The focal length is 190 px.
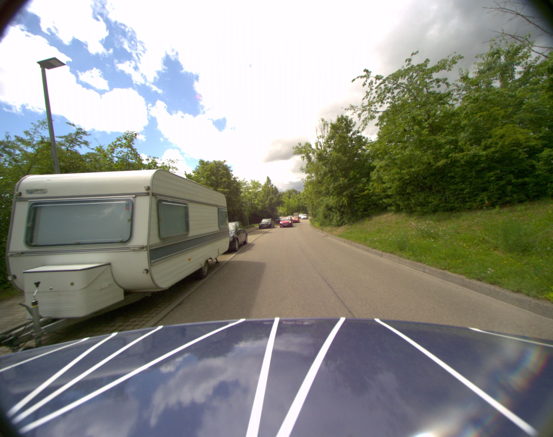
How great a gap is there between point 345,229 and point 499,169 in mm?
9005

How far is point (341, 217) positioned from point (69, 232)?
1577 cm

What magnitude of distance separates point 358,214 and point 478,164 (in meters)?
7.96

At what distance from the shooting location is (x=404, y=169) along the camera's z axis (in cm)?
973

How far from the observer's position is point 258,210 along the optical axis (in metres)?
44.2

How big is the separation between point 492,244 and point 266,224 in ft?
79.0

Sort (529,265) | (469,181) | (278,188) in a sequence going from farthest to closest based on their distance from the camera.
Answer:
1. (278,188)
2. (469,181)
3. (529,265)

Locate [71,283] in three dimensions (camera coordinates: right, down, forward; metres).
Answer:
(-2.84, 0.86, 2.67)

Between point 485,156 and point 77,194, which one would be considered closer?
point 77,194

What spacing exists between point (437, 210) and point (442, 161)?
229cm

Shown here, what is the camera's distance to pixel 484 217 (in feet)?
21.3

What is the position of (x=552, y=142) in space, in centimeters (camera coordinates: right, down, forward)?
(804, -228, 568)

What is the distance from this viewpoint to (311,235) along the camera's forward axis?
1711cm

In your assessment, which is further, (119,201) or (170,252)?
(170,252)

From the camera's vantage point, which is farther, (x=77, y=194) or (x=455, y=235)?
(x=455, y=235)

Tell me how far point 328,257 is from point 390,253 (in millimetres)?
2267

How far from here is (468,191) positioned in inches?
283

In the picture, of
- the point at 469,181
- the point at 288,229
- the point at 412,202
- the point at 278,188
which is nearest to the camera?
the point at 469,181

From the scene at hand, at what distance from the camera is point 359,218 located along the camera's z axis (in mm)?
14654

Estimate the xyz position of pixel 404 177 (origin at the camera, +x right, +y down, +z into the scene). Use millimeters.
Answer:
(5589, -1912, 8568)

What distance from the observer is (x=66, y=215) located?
2.95 metres

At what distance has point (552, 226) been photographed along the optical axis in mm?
4726

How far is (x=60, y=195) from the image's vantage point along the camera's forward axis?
2.94 metres
